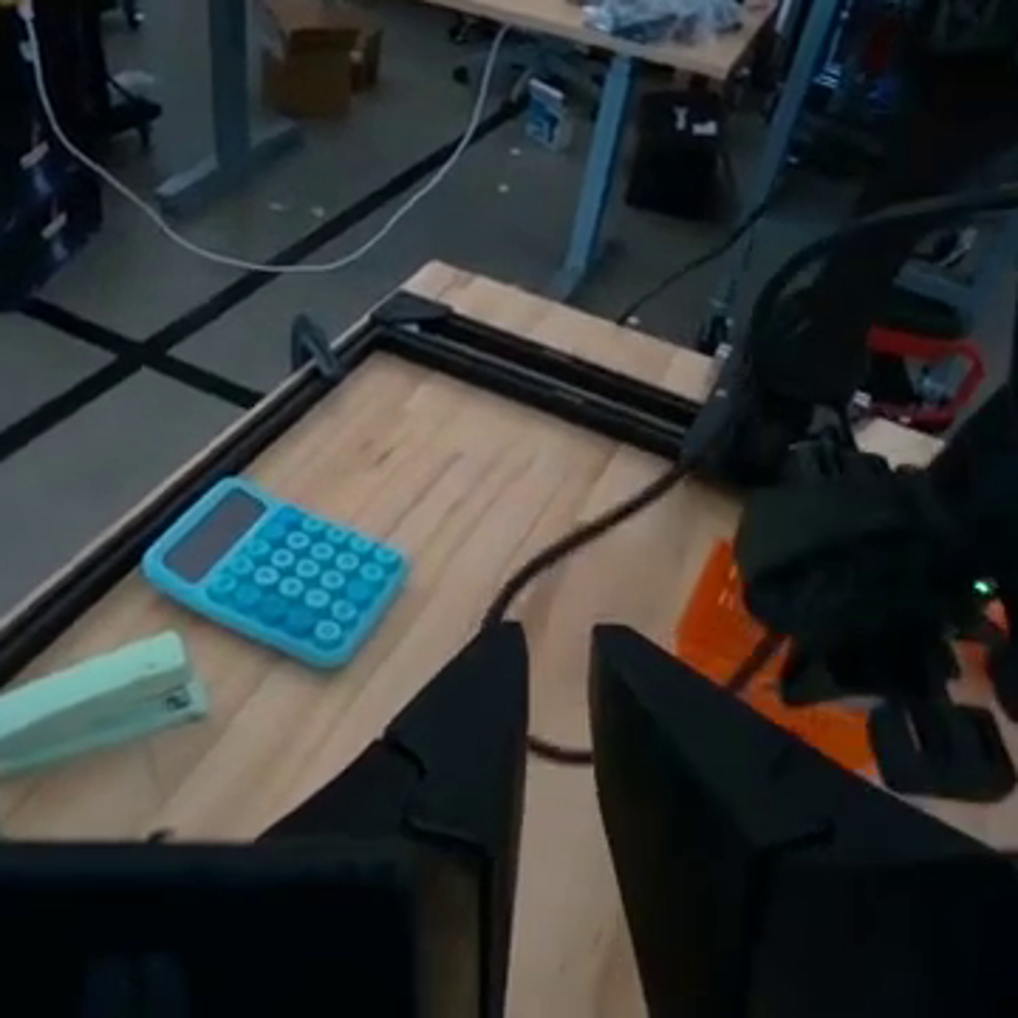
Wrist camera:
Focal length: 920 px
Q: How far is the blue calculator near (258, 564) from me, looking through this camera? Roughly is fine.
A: 62 centimeters or so.
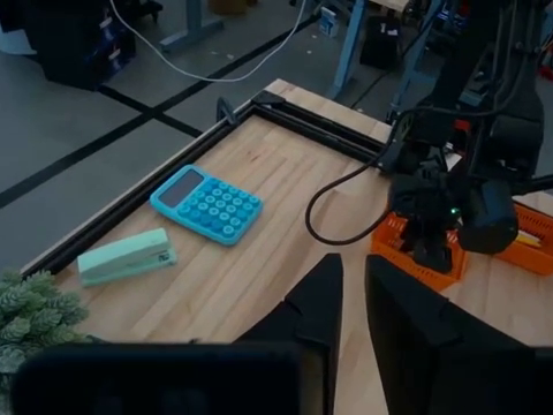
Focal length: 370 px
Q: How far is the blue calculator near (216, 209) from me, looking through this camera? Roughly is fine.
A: 60 centimeters or so.
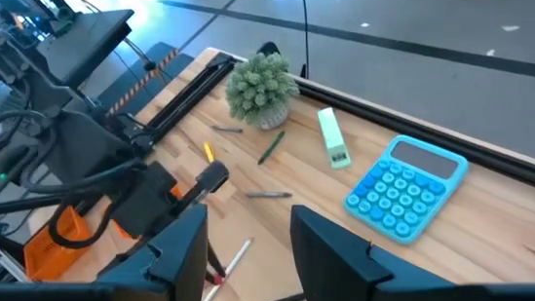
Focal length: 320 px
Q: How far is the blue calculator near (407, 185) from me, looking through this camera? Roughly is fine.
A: 46 centimeters or so.
